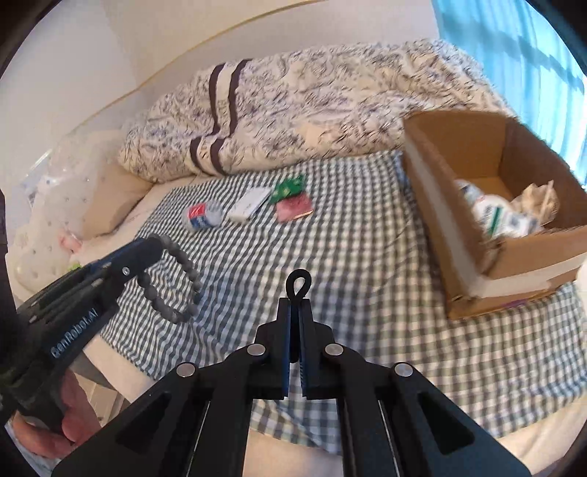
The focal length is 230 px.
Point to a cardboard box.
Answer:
(528, 264)

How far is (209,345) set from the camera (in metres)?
0.294

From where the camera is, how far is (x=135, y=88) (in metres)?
1.121

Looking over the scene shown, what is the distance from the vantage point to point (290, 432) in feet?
0.604

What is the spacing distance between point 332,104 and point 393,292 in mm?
530

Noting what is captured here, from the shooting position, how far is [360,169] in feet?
1.498

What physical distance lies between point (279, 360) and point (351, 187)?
404 millimetres

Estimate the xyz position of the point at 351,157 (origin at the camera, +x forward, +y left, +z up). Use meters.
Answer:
(0.499, -0.137, 0.212)

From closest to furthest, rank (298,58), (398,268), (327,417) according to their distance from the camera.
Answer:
(327,417) → (398,268) → (298,58)

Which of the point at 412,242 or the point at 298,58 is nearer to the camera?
the point at 412,242

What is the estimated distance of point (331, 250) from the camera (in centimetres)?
34.9

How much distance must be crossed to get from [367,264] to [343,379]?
0.265 metres

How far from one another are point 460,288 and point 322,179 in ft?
1.223

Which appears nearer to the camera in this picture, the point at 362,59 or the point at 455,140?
the point at 455,140

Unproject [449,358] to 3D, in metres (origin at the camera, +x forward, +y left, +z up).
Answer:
(0.181, -0.171, -0.122)

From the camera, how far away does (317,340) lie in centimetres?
8.6

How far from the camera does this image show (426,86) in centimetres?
41.2

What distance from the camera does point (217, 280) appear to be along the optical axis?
0.382 m
